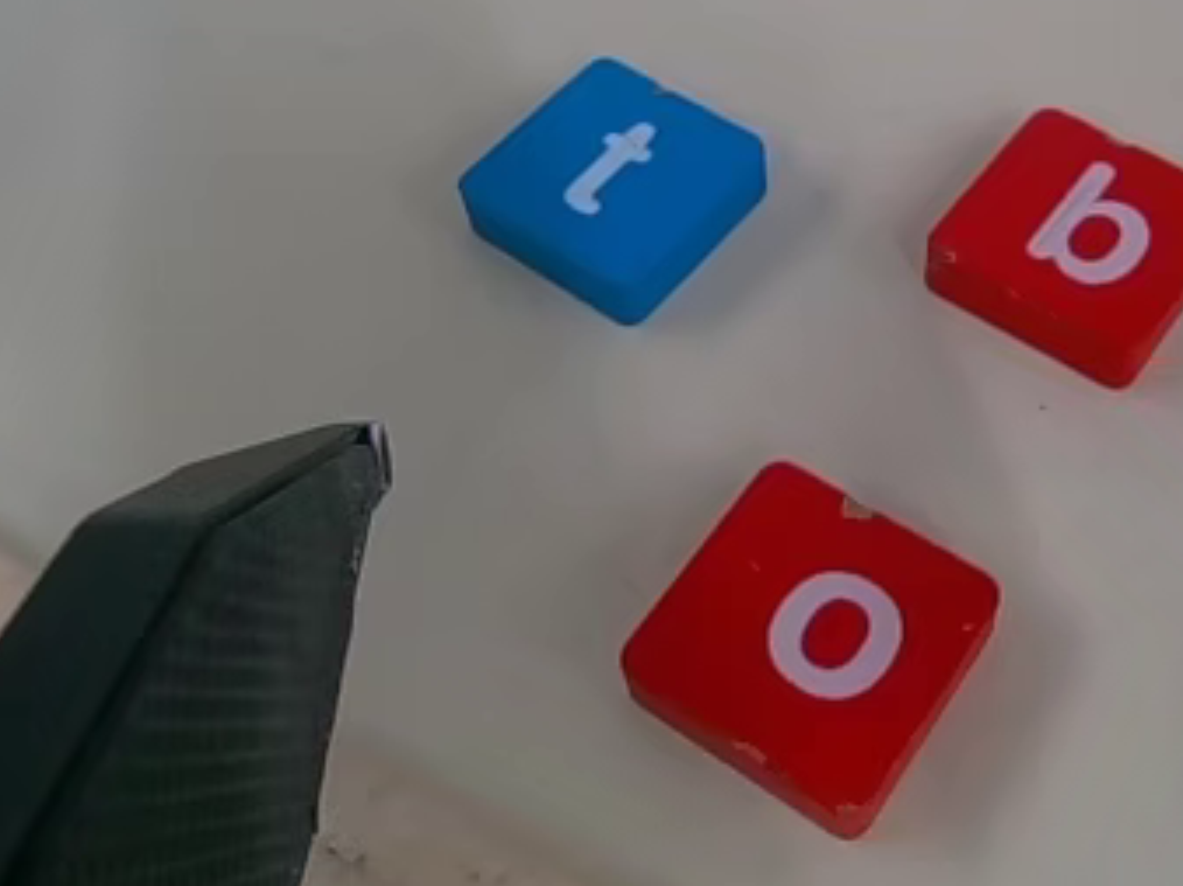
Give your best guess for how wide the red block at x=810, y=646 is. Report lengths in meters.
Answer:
0.032 meters
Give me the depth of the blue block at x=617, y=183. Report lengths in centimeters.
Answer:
19.2 centimeters
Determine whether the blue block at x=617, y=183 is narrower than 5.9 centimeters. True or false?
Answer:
True
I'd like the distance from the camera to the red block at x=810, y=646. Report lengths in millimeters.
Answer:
148 millimeters
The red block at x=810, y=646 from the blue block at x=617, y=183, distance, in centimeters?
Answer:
7.5 centimeters
